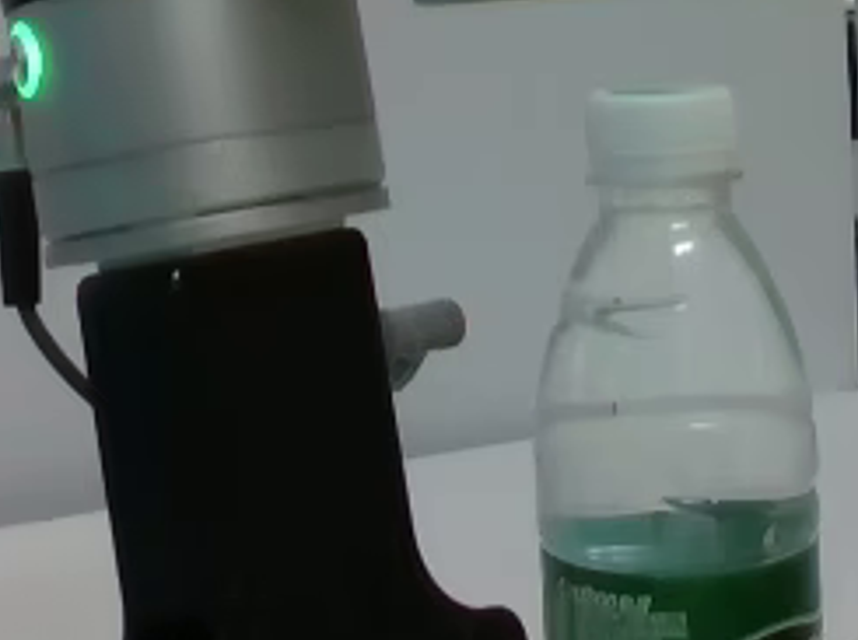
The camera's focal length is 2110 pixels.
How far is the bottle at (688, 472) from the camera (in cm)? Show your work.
True size ≈ 5.7 cm
Edge pixels: (541, 478), (814, 467)
Size in pixels = √((814 − 541)² + (478 − 467)²) = 273 px
Distance from the camera = focal length × true size / size in pixels = 2110 × 5.7 / 273 = 44.1 cm
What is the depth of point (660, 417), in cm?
43.1
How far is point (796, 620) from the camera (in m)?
0.440
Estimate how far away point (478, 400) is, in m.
0.867
